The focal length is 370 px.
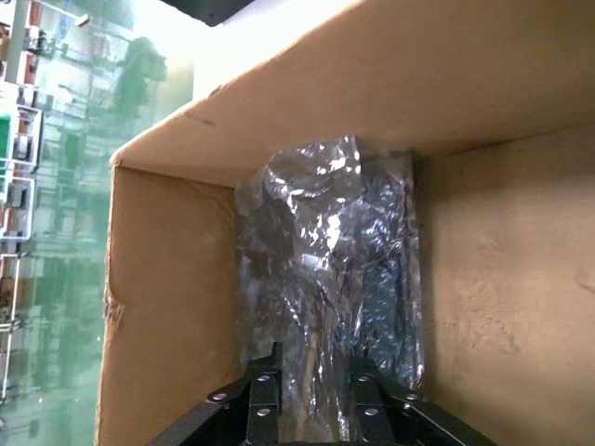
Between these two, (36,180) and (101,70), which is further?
(36,180)

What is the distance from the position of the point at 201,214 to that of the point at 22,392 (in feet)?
18.38

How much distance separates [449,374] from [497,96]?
0.17 m

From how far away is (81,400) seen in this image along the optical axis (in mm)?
2974

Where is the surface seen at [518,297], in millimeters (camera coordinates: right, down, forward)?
(130, 45, 211)

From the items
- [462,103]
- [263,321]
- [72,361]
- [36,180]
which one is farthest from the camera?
[36,180]

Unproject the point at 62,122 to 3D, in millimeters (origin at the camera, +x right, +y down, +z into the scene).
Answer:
(-2764, -1180, 4297)

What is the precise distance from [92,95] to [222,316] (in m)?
3.99

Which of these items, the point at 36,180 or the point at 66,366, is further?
the point at 36,180

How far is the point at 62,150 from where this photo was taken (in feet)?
13.72

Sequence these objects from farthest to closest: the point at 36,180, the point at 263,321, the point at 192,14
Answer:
the point at 36,180 → the point at 192,14 → the point at 263,321

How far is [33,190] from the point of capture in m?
5.12

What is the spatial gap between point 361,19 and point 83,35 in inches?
195.41

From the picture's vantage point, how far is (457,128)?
20.4 centimetres

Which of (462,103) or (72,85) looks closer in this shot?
(462,103)

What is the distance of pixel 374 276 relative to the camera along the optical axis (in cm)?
24.5

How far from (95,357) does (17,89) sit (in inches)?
167.59

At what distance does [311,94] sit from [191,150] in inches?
4.20

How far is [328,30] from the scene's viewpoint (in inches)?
4.95

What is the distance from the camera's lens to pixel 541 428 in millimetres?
196

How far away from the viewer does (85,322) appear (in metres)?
3.07

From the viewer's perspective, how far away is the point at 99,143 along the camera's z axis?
3.27m

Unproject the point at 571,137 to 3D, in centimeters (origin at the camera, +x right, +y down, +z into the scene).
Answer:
(15.4, -4.7, 20.1)
